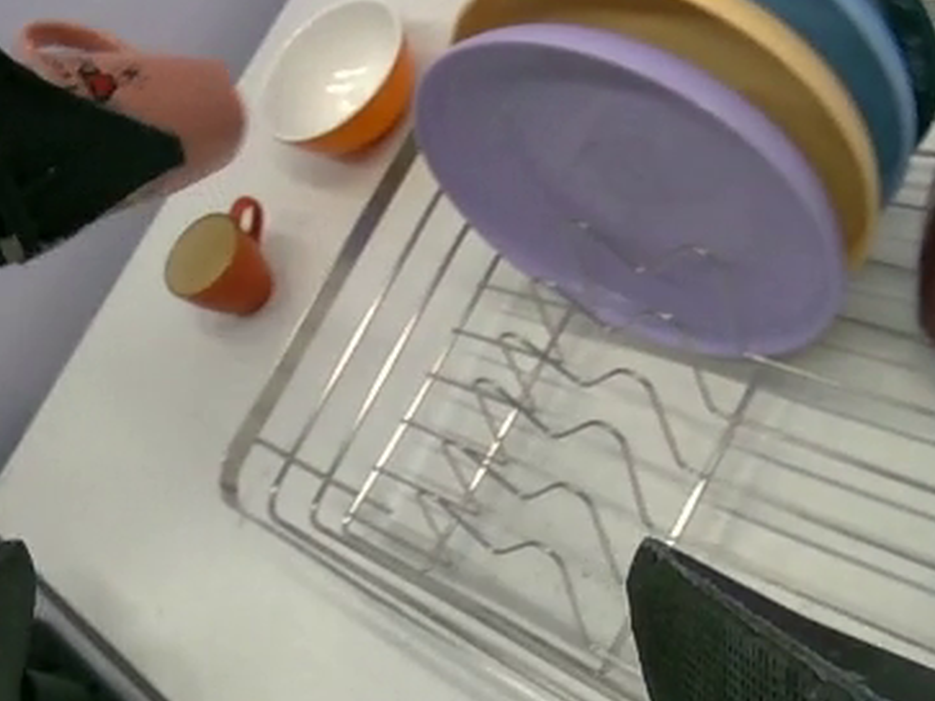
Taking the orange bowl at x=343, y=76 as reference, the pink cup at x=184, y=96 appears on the left side in the photo.
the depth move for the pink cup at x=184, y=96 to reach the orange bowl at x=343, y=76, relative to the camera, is farther
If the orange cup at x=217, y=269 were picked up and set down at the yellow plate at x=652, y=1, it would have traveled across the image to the right.
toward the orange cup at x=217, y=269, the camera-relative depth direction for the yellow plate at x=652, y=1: farther
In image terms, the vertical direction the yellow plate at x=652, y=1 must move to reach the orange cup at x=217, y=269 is down.
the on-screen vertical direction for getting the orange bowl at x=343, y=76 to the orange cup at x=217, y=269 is down
